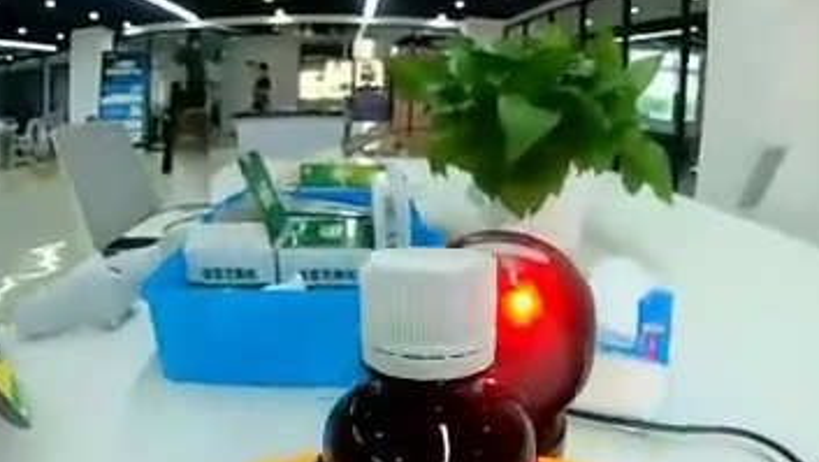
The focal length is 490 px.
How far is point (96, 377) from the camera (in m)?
0.292
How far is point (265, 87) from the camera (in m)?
5.479
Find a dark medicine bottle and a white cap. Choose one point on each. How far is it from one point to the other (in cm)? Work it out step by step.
Dark medicine bottle: pixel (430, 442), depth ~ 8.9 cm
White cap: pixel (430, 305), depth ~ 9.2 cm
Gap in the image plane ~ 2.7 cm
Depth gap = 9.2 - 8.9 = 0.3 cm
Total distance = sqrt(gap in the image plane**2 + depth gap**2) = sqrt(2.7**2 + 0.3**2) = 2.7 cm
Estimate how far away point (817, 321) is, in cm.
43.4
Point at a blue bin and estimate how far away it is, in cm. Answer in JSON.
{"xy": [223, 337], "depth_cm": 30.3}
